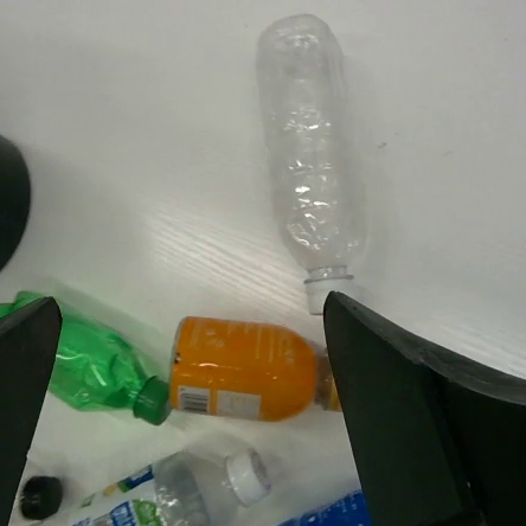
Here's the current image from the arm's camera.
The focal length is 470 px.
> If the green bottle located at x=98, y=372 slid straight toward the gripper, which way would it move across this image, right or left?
right
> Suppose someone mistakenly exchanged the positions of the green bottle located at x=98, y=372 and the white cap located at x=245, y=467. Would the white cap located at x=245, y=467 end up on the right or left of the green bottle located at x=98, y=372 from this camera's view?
left
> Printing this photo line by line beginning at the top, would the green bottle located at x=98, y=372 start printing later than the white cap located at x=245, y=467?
no
